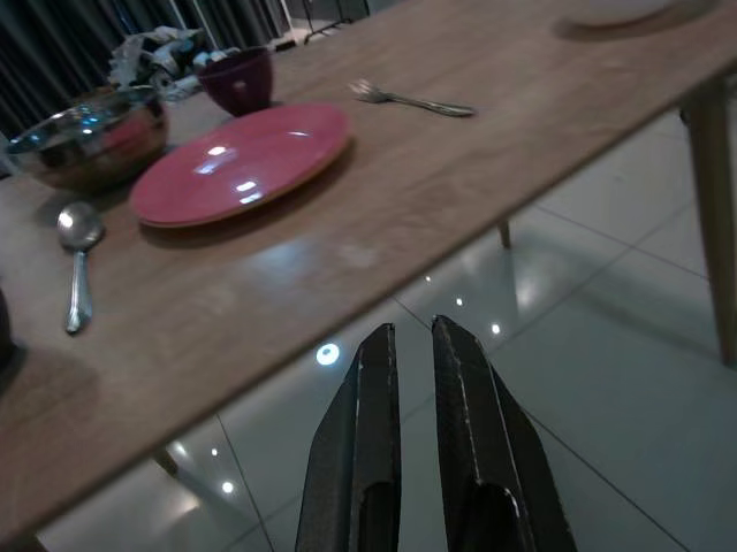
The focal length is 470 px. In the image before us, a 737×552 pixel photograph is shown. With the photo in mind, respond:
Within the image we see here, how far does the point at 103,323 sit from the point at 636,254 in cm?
118.4

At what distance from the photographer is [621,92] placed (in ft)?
1.15

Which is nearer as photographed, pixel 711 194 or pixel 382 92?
pixel 382 92

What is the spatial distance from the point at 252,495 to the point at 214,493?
88mm

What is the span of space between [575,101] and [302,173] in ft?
0.70

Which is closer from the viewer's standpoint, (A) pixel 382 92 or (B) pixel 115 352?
(B) pixel 115 352

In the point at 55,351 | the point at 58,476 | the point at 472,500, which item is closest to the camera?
the point at 472,500

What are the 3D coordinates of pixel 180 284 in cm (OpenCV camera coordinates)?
(-12.8, 0.7, 31.2)

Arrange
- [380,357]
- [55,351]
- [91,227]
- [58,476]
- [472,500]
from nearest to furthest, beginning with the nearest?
[472,500], [380,357], [58,476], [55,351], [91,227]

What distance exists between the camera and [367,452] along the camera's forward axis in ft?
0.23

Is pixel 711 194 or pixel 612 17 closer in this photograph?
pixel 612 17

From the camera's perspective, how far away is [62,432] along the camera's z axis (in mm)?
238

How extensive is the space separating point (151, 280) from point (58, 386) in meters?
0.09

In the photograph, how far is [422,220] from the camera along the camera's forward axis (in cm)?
29.4

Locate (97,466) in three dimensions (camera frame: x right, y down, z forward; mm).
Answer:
(-127, 89, 216)

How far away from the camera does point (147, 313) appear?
297 millimetres

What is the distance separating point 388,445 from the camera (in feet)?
0.24

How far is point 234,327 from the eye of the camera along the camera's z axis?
264 millimetres

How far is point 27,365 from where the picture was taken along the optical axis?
0.29 metres

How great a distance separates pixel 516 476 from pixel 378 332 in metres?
0.05

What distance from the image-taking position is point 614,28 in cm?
45.0

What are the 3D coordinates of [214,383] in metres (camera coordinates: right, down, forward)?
(-0.079, 0.055, 0.236)

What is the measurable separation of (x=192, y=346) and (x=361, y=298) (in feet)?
0.32
